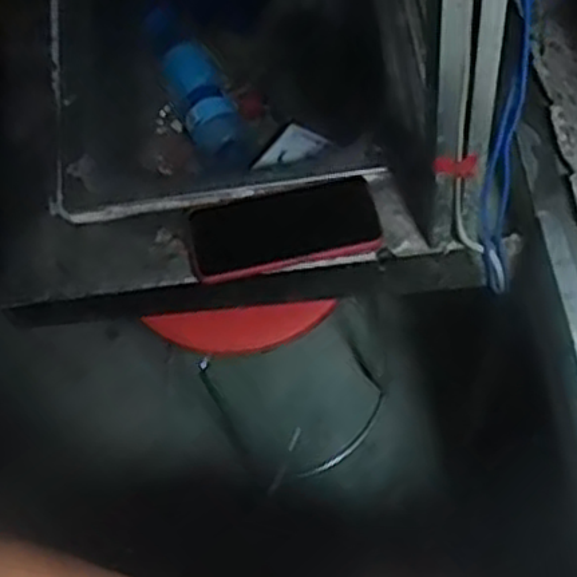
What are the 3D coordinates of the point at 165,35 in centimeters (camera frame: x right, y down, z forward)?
(-15.0, -30.8, 111.2)

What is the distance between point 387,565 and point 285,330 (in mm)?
503

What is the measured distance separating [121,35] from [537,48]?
0.50 meters

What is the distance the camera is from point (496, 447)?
128.7 centimetres

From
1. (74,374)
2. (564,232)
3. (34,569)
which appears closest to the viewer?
(34,569)

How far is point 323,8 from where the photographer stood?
107.6cm

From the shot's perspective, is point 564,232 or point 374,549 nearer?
point 564,232

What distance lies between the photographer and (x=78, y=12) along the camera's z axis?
3.019 ft

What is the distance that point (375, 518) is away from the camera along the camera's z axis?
1341 mm

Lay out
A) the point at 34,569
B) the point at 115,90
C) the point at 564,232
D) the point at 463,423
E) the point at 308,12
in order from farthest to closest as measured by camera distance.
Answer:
the point at 463,423 → the point at 308,12 → the point at 115,90 → the point at 564,232 → the point at 34,569

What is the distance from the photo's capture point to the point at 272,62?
107.2cm

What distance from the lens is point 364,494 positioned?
4.443 feet

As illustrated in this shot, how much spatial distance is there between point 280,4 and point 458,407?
63.0 centimetres

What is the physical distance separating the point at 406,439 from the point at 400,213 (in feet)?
2.08

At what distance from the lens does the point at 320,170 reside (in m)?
0.83

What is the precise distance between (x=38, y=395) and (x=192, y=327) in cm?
58.7

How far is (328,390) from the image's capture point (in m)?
1.49

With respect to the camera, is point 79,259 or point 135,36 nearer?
point 79,259

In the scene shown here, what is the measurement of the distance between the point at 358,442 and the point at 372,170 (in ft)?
2.20

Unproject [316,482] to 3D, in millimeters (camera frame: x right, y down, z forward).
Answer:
(45, 310, 1372)

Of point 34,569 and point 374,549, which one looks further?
point 374,549

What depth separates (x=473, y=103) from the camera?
608 mm

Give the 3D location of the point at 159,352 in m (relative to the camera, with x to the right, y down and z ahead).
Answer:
(-0.216, 0.111, 1.485)
